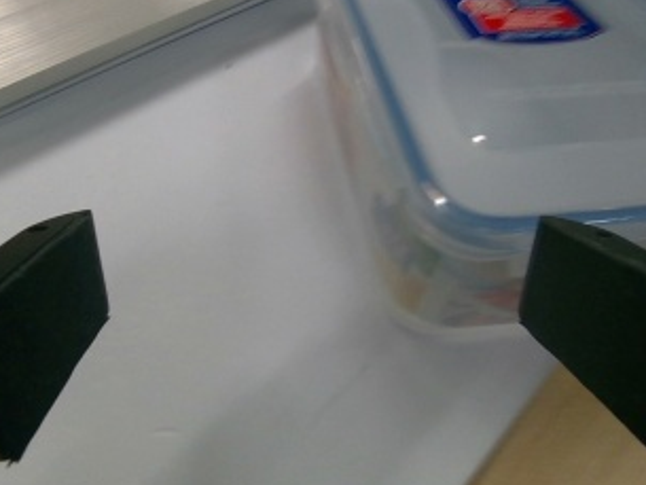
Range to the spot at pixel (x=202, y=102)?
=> 23.9 centimetres
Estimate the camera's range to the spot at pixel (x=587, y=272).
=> 8.4 centimetres
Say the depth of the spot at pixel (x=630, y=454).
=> 15.7 centimetres
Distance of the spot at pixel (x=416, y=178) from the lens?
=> 12.5 centimetres
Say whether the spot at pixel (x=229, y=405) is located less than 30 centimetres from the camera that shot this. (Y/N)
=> Y
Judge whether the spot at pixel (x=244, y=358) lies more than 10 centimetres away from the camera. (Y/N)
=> Y
